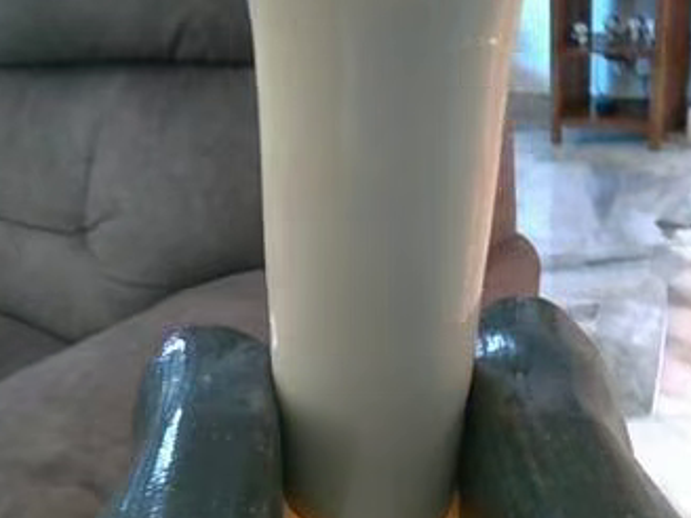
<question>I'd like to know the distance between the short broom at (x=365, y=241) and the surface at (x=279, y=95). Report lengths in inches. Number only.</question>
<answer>0.5</answer>
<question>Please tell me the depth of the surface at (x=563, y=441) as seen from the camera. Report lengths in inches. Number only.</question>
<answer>3.0</answer>
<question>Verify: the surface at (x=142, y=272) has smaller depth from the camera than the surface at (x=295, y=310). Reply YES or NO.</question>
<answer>NO.</answer>
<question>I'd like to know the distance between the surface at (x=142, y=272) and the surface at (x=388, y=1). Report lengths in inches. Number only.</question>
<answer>32.7</answer>
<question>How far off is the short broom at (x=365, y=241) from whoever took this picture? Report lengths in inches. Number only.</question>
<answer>2.9</answer>
